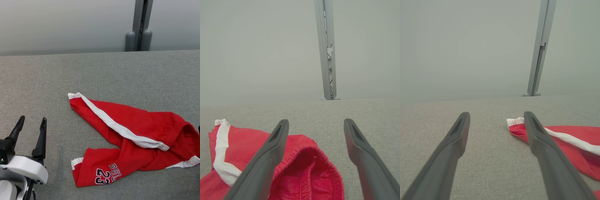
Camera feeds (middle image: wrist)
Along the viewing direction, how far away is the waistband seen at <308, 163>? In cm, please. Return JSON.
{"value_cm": 18.1}

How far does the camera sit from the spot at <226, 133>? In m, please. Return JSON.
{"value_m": 0.292}

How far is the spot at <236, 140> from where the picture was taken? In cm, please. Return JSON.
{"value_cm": 26.1}

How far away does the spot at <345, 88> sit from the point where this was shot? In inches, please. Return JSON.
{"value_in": 27.4}

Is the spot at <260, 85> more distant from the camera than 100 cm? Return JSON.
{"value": false}

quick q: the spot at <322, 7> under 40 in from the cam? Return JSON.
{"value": true}

